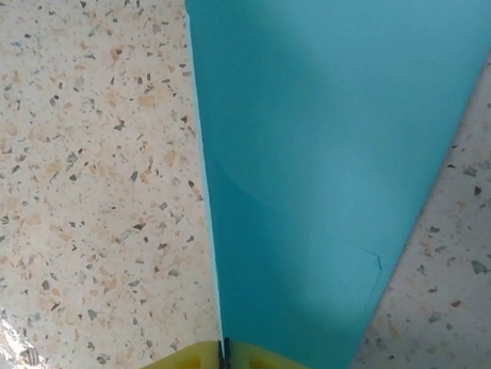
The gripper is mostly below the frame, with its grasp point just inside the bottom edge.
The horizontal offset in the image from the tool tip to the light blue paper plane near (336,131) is 1.3 in right.
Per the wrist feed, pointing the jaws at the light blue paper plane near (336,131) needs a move up.
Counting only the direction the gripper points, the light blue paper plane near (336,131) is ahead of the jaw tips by 2.0 in.
